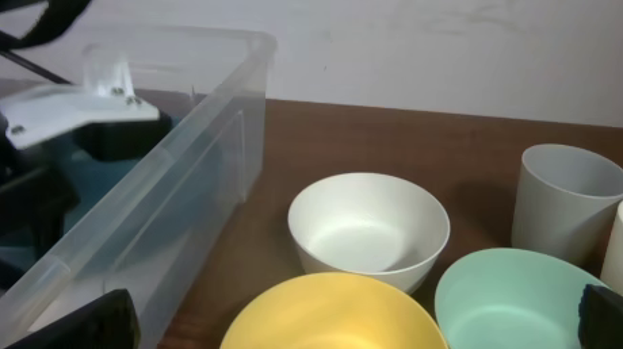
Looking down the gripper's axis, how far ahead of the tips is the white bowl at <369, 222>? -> approximately 249 millimeters
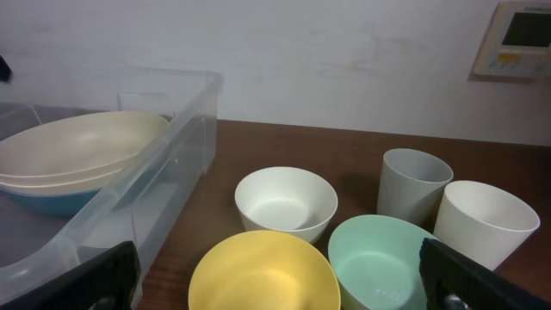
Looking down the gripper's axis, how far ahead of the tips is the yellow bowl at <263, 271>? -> approximately 133 millimeters
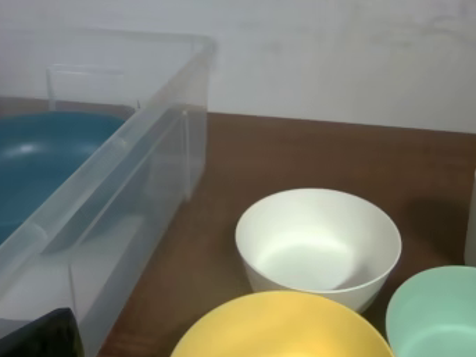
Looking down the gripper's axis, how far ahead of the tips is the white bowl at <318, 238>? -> approximately 250 millimeters
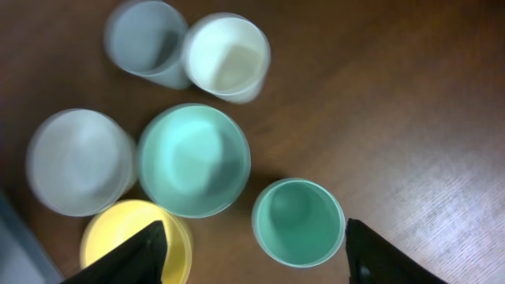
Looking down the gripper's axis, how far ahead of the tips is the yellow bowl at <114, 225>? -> approximately 161 millimeters
